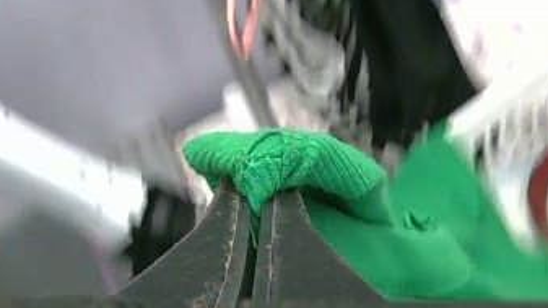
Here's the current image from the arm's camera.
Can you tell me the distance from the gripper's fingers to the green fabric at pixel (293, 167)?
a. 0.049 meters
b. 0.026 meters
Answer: b.
